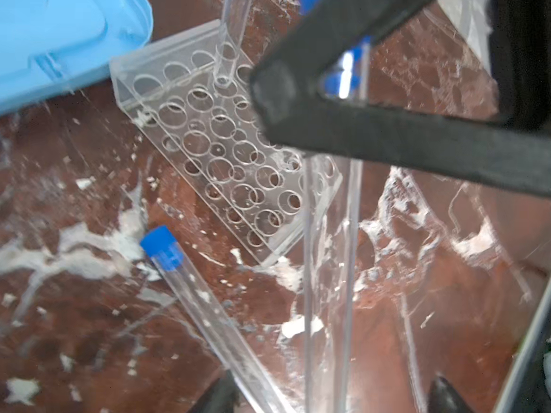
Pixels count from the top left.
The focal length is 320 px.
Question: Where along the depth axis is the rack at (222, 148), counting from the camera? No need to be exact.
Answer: approximately 9 in

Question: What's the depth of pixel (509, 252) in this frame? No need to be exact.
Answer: approximately 11 in

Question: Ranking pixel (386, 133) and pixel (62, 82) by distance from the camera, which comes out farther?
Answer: pixel (62, 82)

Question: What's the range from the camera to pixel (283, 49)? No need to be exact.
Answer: approximately 3 in

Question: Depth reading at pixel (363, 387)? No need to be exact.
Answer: approximately 8 in

